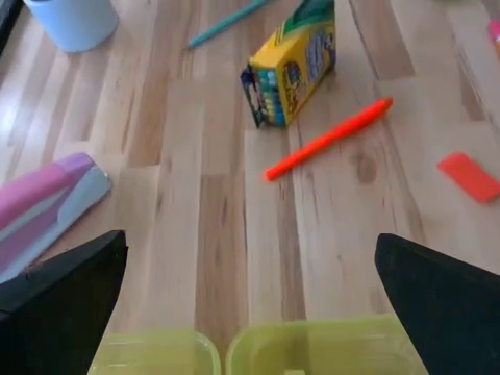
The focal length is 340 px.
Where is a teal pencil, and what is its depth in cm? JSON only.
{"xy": [231, 17], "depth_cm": 44.4}
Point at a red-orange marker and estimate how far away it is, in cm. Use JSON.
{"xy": [364, 119], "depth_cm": 32.2}
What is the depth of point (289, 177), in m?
0.321
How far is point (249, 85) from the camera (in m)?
0.311
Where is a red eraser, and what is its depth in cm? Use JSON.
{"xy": [463, 170], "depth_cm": 29.0}
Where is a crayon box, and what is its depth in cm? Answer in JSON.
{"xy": [286, 68], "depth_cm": 29.9}
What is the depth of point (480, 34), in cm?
35.7
